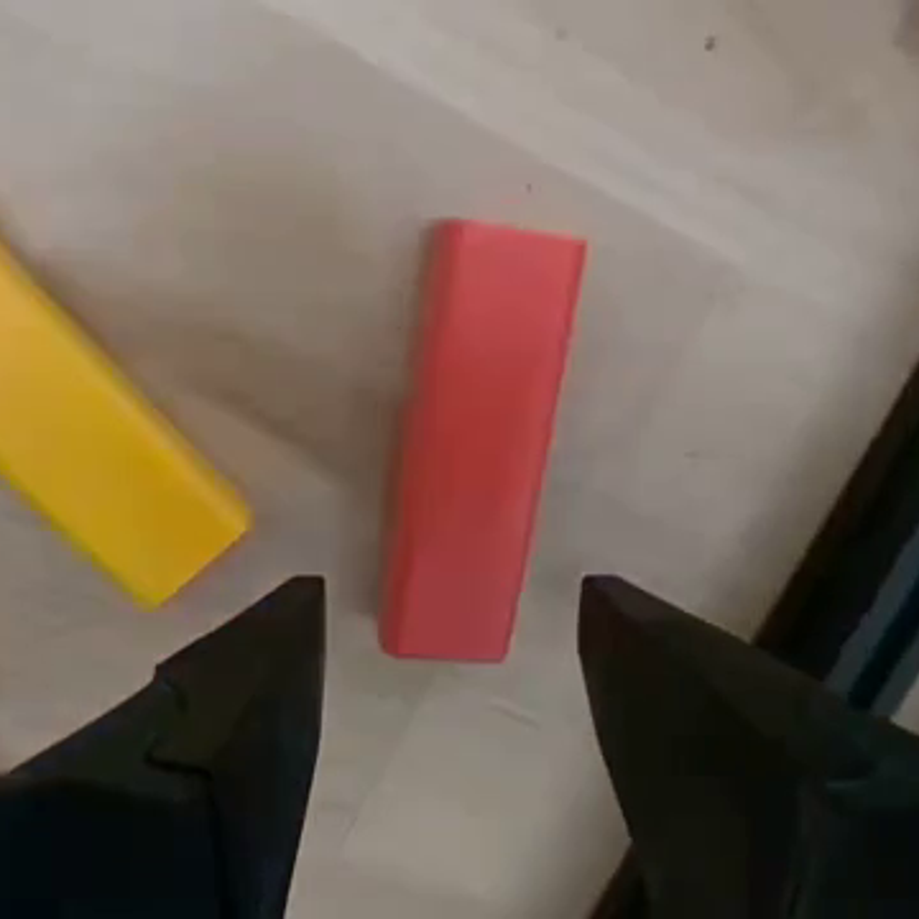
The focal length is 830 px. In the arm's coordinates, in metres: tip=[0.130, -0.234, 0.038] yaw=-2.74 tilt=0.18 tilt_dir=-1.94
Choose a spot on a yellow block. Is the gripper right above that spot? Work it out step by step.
Yellow block: pixel (19, 379)
Going straight down, the gripper lands at: (422, 527)
Gap right in the picture: about -0.064 m
Gap up in the picture: about 0.026 m
Picture right, in the arm's axes = (cos(yaw), sin(yaw)) = (cos(-2.74), sin(-2.74)) = (-0.920, -0.391)
Picture up, in the arm's axes = (-sin(yaw), cos(yaw)) = (0.391, -0.920)
Move = gap right * picture right + gap up * picture up = -0.064 * (-0.920, -0.391) + 0.026 * (0.391, -0.920) = (0.069, 0.001) m
Target = tip + move = (0.130, -0.234) + (0.069, 0.001) = (0.199, -0.233) m
Distance to move = sqrt(0.069^2 + 0.001^2) = 0.069 m
Lined up (within 0.02 m)? 0.069 >= 0.02, so no
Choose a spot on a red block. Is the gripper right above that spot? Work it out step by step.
Red block: pixel (483, 437)
Going straight down, the gripper lands at: (422, 527)
Gap right in the picture: about 0.010 m
Gap up in the picture: about 0.015 m
Picture right, in the arm's axes = (cos(yaw), sin(yaw)) = (cos(-2.74), sin(-2.74)) = (-0.920, -0.391)
Picture up, in the arm's axes = (-sin(yaw), cos(yaw)) = (0.391, -0.920)
Move = gap right * picture right + gap up * picture up = 0.010 * (-0.920, -0.391) + 0.015 * (0.391, -0.920) = (-0.003, -0.018) m
Target = tip + move = (0.130, -0.234) + (-0.003, -0.018) = (0.127, -0.252) m
Distance to move = sqrt((-0.003)^2 + (-0.018)^2) = 0.018 m
Lined up (within 0.02 m)? 0.018 < 0.02, so yes
